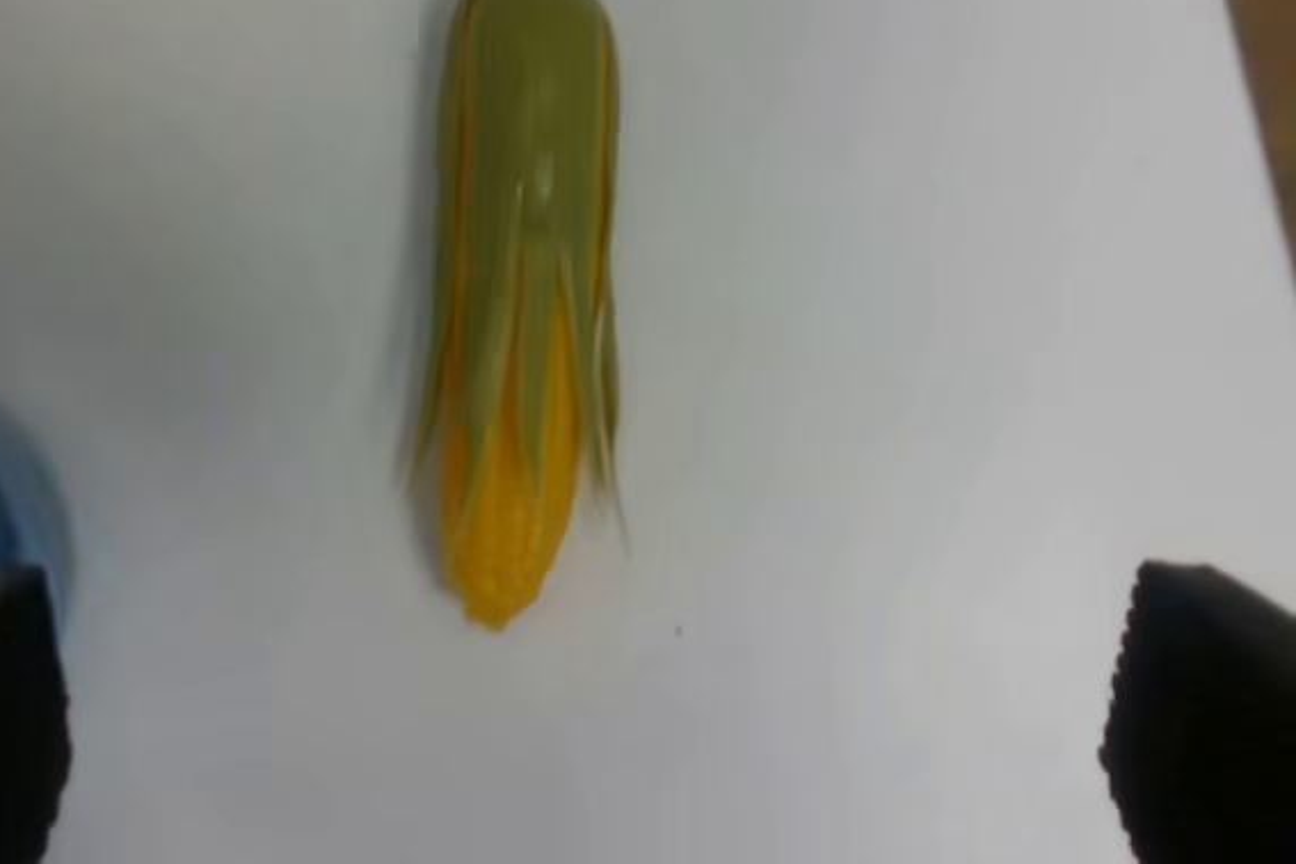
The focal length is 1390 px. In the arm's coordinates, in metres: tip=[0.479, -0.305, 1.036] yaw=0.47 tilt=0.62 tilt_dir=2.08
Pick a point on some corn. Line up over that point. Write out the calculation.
Corn: at (524, 248)
Spot straight below the gripper: (571, 641)
Error right in the picture ≈ -0.012 m
Error up in the picture ≈ 0.102 m
Picture right, in the arm's axes = (cos(yaw), sin(yaw)) = (cos(0.47), sin(0.47)) = (0.892, 0.453)
Picture up, in the arm's axes = (-sin(yaw), cos(yaw)) = (-0.453, 0.892)
Move = error right * picture right + error up * picture up = -0.012 * (0.892, 0.453) + 0.102 * (-0.453, 0.892) = (-0.057, 0.086) m
Target = tip + move = (0.479, -0.305) + (-0.057, 0.086) = (0.422, -0.219) m
Length of the move = sqrt((-0.057)^2 + 0.086^2) = 0.103 m
Lined up before moving (within 0.02 m)? 0.103 >= 0.02, so no
